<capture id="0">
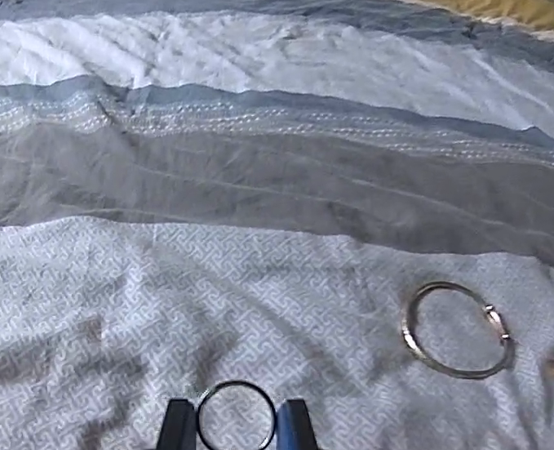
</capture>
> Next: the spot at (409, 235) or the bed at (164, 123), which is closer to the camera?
The spot at (409, 235).
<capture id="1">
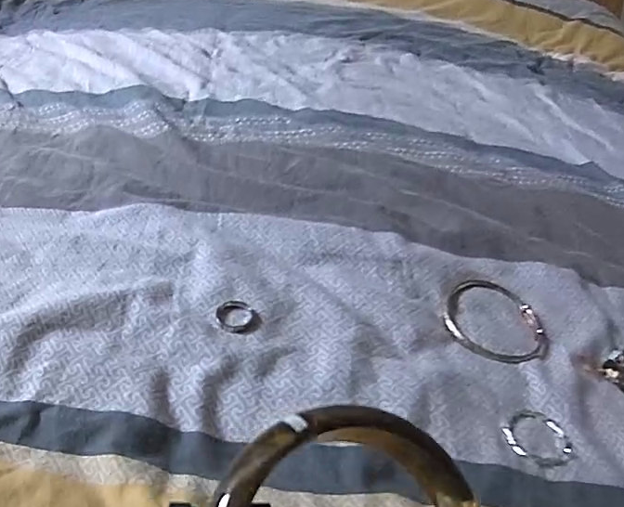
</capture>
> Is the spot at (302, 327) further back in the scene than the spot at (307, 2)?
Nope.
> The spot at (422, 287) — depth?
0.366 m.
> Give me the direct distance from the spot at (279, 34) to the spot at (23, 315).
0.713 m.
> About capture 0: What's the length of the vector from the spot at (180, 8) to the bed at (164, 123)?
0.468 m.
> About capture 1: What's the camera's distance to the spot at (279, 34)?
0.876 m.
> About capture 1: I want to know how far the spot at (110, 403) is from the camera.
0.252 m.
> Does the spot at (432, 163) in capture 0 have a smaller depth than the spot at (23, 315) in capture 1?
Nope.
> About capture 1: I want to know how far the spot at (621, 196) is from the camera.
0.563 m.
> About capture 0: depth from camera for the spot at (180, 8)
0.807 m.
